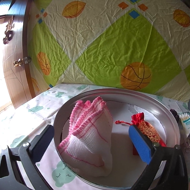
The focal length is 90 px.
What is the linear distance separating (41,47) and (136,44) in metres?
0.543

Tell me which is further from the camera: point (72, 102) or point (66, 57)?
point (66, 57)

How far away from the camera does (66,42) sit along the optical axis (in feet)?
1.292

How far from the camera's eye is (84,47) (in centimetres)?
37.9

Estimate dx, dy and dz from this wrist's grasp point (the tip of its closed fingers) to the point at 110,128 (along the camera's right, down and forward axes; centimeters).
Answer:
(3.1, 1.2, 0.8)

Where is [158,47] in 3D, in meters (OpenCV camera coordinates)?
(0.268, -0.203, 0.263)

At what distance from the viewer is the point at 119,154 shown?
0.467 feet

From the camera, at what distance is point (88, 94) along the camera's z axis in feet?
0.890

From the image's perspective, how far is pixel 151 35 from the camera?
0.254 metres

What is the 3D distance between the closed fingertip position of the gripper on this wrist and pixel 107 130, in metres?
0.028

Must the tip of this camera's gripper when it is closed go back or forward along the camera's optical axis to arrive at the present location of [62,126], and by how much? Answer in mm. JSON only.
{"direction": "forward", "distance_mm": 62}

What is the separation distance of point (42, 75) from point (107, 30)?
0.538 m

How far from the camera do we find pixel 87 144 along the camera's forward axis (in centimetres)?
9.6

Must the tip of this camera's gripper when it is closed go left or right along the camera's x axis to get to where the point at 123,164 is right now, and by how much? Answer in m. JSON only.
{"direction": "right", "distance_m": 0.060}

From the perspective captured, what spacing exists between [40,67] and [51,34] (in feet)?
0.848

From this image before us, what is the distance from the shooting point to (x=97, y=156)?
0.340ft

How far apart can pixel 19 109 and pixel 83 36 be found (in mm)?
437

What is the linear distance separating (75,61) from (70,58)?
1.30 inches

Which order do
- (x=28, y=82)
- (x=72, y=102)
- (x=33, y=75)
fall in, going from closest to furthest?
(x=72, y=102) → (x=28, y=82) → (x=33, y=75)

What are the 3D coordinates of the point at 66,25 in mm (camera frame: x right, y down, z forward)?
(-140, -369, 344)

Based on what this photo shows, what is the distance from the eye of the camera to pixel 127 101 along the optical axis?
29.2cm

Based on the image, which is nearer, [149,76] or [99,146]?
[99,146]

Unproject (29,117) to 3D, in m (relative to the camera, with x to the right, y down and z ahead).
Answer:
(-0.224, 0.074, 0.242)

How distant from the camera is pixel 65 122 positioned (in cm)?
20.6

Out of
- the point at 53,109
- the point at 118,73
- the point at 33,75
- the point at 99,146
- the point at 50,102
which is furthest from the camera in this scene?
the point at 33,75

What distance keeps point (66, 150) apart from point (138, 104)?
0.841 feet

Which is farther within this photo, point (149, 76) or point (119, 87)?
point (119, 87)
